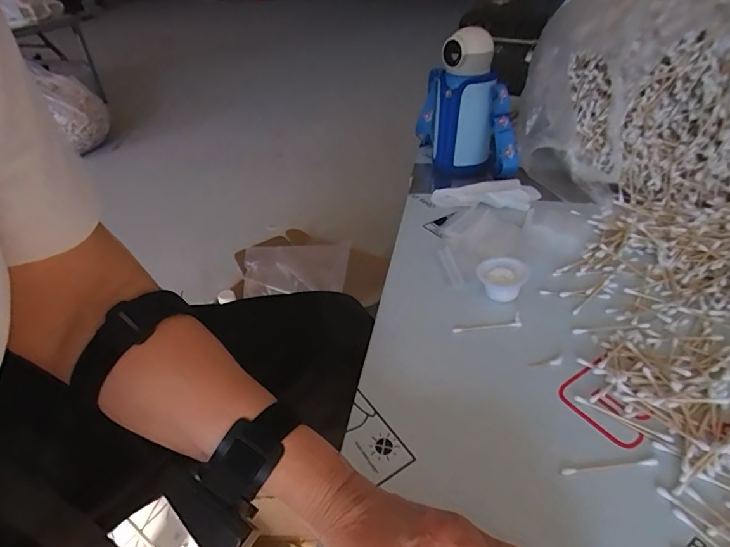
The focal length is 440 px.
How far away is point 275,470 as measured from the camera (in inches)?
10.31

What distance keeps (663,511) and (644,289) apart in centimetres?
24.9

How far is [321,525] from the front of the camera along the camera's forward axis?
0.815ft

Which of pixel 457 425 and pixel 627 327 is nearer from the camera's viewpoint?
pixel 457 425

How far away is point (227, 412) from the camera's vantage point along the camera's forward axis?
26.8 centimetres

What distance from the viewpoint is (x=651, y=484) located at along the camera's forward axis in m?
0.317

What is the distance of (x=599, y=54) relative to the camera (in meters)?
0.605

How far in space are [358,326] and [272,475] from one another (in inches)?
8.11

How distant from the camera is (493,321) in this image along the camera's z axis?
45.8 centimetres

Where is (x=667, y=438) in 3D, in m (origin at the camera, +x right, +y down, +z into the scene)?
(0.235, 0.128, 0.341)

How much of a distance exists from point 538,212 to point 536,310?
20.8cm

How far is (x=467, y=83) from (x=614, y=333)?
41.0 centimetres

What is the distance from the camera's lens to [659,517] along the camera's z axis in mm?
299

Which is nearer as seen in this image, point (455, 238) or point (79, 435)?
point (79, 435)

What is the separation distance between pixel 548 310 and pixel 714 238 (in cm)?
23.1

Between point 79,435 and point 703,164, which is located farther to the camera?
point 703,164

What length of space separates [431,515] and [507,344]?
0.716 ft

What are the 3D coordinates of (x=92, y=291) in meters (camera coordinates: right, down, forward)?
(-0.161, 0.011, 0.258)

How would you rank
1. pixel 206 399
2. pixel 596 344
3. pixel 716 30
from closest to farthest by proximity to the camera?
1. pixel 206 399
2. pixel 596 344
3. pixel 716 30

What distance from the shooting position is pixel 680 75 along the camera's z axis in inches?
21.34

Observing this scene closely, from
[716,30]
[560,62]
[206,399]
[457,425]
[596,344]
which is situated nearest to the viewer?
[206,399]

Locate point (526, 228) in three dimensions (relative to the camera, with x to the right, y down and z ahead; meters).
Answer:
(0.208, -0.058, 0.565)

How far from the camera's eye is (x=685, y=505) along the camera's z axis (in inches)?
11.90
